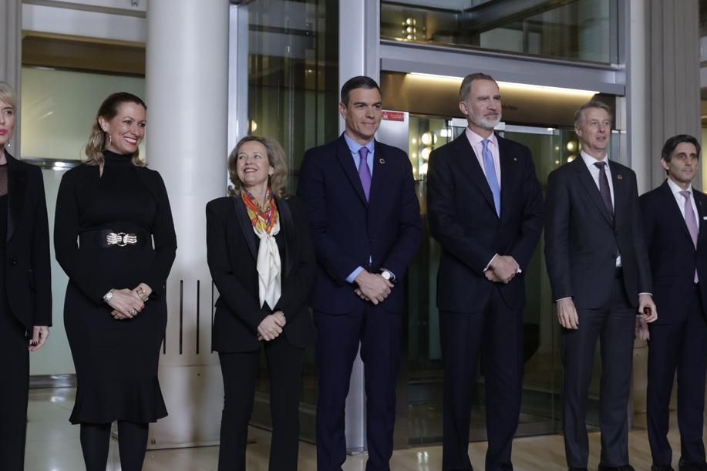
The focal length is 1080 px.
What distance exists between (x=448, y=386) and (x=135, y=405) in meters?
1.45

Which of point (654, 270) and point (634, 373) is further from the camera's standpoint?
point (634, 373)

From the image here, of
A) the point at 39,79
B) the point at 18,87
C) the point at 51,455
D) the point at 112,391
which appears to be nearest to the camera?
the point at 112,391

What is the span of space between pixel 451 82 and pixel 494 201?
5.68 feet

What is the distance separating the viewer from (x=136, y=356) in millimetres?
3970

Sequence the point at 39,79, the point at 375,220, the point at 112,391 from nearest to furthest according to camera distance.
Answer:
1. the point at 112,391
2. the point at 375,220
3. the point at 39,79

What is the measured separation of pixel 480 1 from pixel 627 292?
2267 millimetres

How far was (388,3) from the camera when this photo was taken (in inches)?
242

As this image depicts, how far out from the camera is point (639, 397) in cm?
799

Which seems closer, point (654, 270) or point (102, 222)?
point (102, 222)

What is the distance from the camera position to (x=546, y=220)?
4979 mm

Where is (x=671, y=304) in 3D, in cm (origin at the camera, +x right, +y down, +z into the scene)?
(156, 34, 521)

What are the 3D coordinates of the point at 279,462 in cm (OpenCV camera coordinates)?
(-28, 87, 421)

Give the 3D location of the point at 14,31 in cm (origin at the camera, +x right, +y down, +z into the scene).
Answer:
(-240, -145, 786)

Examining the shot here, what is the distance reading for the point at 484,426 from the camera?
6.71 m

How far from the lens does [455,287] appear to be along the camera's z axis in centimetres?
476

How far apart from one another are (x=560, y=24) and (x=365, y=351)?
9.89ft

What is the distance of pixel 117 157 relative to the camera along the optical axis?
4.01m

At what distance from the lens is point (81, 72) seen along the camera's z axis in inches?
415

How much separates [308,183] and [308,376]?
2.08 metres

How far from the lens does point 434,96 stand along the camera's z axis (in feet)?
20.7

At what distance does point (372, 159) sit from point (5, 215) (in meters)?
1.59

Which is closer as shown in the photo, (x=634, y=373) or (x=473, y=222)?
(x=473, y=222)
